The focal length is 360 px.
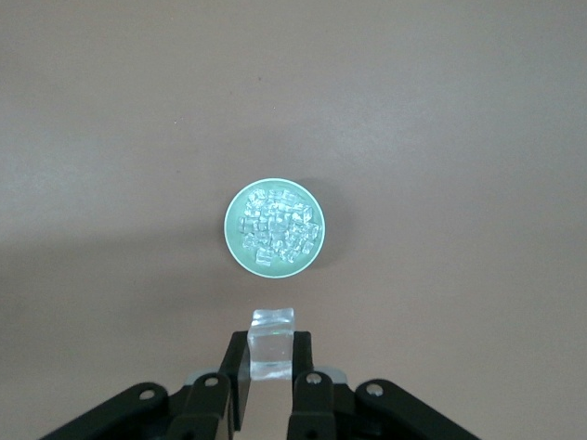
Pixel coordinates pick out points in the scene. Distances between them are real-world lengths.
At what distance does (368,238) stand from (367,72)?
0.764 feet

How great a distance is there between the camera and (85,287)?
55.9 centimetres

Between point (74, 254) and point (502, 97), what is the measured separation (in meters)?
0.669

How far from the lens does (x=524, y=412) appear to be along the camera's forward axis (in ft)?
1.817

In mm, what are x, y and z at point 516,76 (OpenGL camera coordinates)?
(306, 197, -487)

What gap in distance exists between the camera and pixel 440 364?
54.8 cm

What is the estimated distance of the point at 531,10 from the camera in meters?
0.475

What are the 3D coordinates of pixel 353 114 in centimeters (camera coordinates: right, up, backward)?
(8.4, 14.8, -50.5)

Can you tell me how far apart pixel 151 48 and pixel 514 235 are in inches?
22.99

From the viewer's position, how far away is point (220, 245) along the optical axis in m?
0.539

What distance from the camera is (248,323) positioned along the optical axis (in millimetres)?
552

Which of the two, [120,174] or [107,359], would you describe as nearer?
[120,174]

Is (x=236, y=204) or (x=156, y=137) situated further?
(x=156, y=137)

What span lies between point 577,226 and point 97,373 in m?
0.769

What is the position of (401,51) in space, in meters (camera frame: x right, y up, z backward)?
(0.149, 0.232, -0.490)

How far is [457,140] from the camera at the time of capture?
0.502 metres

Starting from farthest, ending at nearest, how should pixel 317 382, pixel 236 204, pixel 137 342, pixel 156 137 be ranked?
pixel 137 342 > pixel 156 137 > pixel 236 204 > pixel 317 382

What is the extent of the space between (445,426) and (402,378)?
518mm

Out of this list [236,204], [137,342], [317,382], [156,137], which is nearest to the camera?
[317,382]

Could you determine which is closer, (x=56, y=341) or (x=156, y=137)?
(x=156, y=137)

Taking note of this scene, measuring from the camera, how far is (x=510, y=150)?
50.0cm

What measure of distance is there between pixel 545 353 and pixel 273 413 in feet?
1.411

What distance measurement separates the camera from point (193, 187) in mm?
530
